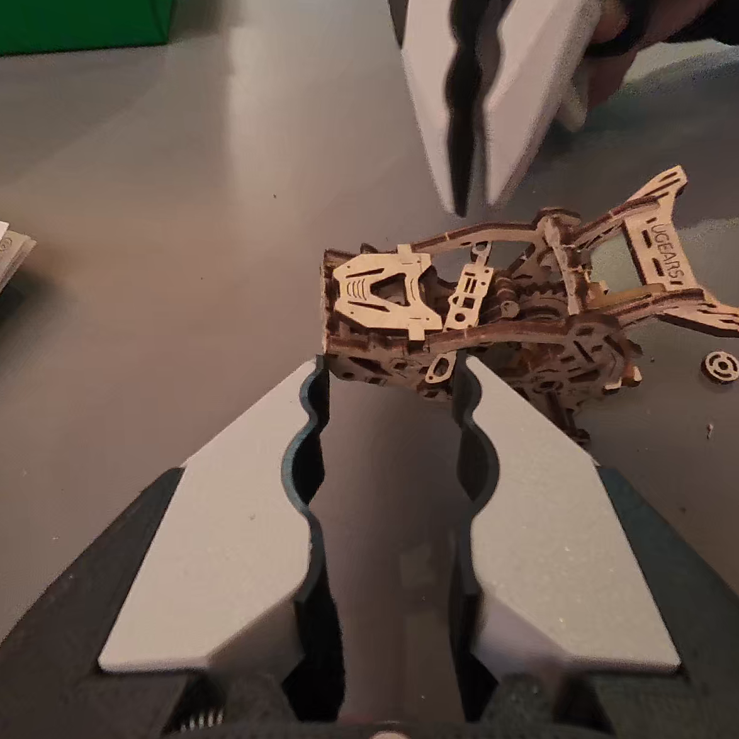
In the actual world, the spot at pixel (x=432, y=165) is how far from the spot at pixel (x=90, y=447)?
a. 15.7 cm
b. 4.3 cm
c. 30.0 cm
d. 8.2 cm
a.
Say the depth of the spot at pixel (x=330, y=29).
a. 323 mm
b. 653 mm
a.
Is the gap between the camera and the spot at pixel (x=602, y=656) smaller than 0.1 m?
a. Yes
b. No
a.
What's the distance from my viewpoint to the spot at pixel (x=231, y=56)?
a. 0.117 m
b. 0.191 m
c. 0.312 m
c.
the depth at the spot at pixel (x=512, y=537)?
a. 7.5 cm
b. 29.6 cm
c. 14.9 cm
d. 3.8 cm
a.
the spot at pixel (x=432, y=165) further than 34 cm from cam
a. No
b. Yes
a.
